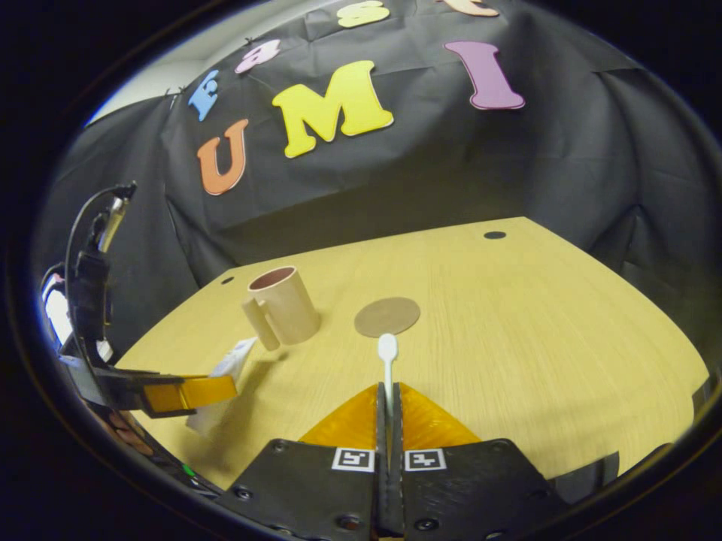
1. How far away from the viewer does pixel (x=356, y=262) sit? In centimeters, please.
55.7 centimeters.
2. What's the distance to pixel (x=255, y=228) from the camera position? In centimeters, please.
78.1 centimeters.
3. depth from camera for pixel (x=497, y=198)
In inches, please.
21.8 inches.
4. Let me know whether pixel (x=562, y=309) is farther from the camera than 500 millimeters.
No.
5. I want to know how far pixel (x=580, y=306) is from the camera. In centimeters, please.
19.5 centimeters.
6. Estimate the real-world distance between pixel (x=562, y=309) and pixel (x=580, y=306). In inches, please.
1.1 inches.
